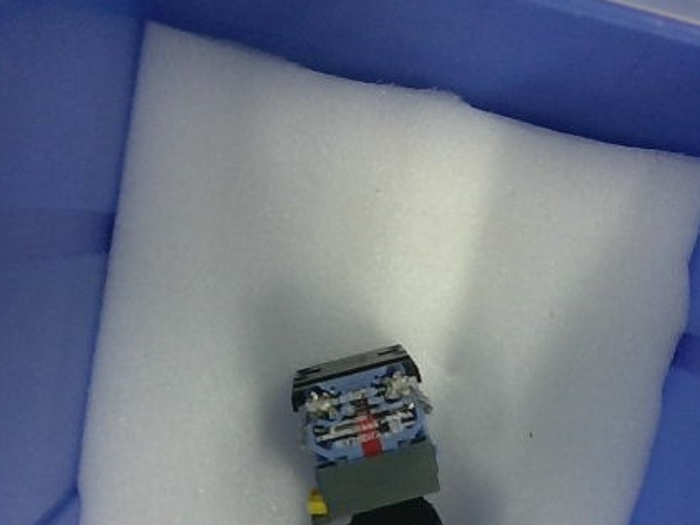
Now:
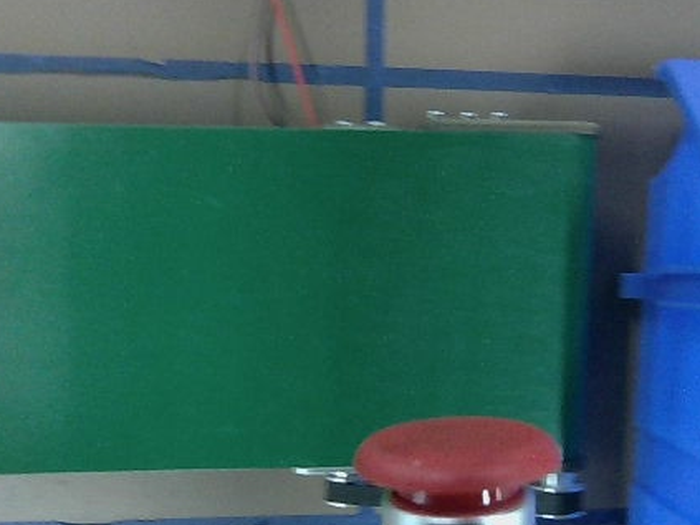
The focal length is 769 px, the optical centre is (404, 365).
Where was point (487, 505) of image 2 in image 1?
out of view
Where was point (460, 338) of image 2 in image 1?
out of view
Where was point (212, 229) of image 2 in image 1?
out of view
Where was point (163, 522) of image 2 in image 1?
out of view
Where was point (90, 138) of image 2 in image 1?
out of view
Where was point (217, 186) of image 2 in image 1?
out of view
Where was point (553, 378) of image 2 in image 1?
out of view
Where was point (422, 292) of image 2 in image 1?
out of view
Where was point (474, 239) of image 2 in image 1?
out of view
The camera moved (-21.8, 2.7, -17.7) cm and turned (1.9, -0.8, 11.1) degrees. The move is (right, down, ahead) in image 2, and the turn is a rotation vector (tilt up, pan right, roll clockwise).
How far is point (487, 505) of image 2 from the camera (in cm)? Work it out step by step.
Same point in image 1: out of view, so can't triangulate
Depth by eye ≈ 14.2 cm
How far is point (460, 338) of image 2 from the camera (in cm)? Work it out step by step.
Same point in image 1: out of view, so can't triangulate
Depth by eye ≈ 34.6 cm
